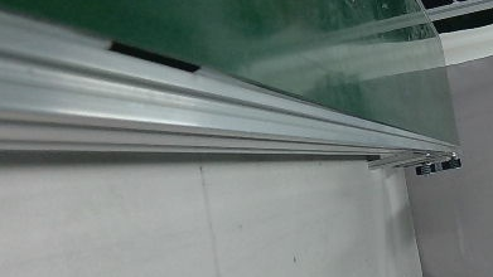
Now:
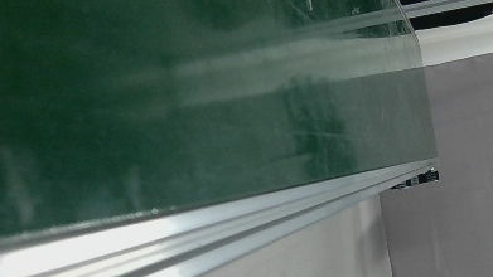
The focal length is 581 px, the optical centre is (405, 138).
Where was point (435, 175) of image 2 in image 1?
[457, 163]
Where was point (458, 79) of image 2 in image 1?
[478, 77]
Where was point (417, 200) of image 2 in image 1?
[442, 189]
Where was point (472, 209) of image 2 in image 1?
out of view
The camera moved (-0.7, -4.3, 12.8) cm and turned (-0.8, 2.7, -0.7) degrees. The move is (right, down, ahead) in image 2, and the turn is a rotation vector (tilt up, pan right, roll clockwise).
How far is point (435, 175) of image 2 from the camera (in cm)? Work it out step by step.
Match in image 1: (457, 163)
Lens distortion: small
Corrected for the turn = (457, 163) rotated by (0.8, -2.7, 0.7) degrees = (429, 155)
Shift in y = 155 - 175 = -20 px
Pixels from centre = 155 - 138 = 17 px
Depth = (focal length * move down - pixels from centre * move ahead) / shift = (581 * (-4.3) - 17 * 12.8) / (-20) = (-2498.3 - 217.6) / (-20) = -2715.9 / (-20) = 135.8 cm
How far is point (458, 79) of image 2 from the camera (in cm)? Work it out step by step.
Match in image 1: (478, 77)
Lens distortion: small
Corrected for the turn = (478, 77) rotated by (0.8, -2.7, 0.7) degrees = (451, 70)
Shift in y = 70 - 79 = -9 px, too small to triangulate
Depth: about 161.0 cm
